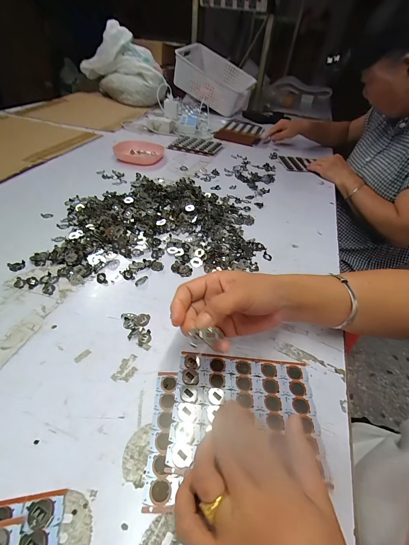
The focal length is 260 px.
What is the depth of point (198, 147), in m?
0.86
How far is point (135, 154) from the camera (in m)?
0.74
